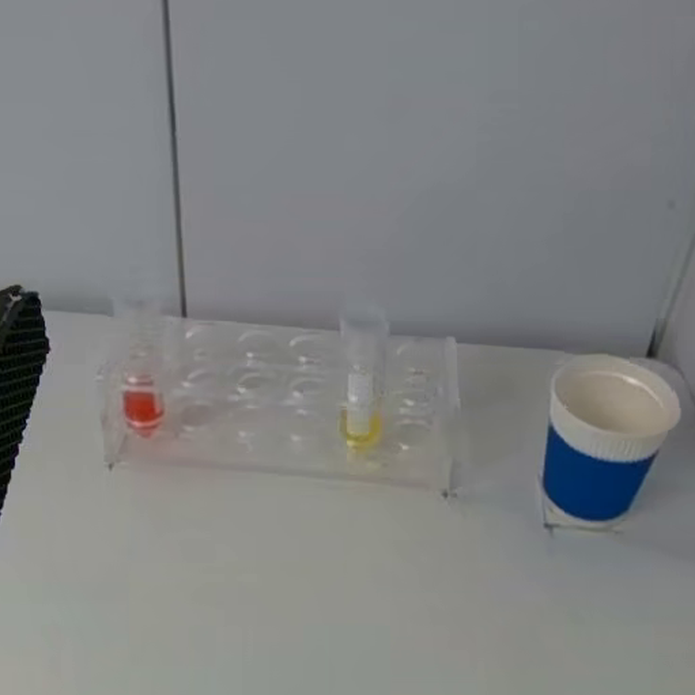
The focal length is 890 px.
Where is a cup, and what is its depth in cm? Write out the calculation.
Pixel: (614, 401)
Endpoints: (601, 527), (619, 358)
Span in the image = sqrt((619 - 601)**2 + (527 - 358)**2) = 170 px
Physical span ~ 10.8 cm
Depth = focal length * physical span / span in the image = 890 * 10.8 / 170 = 56.5 cm
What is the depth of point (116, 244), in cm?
72.7
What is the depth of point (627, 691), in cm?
48.2
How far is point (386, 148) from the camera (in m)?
0.658
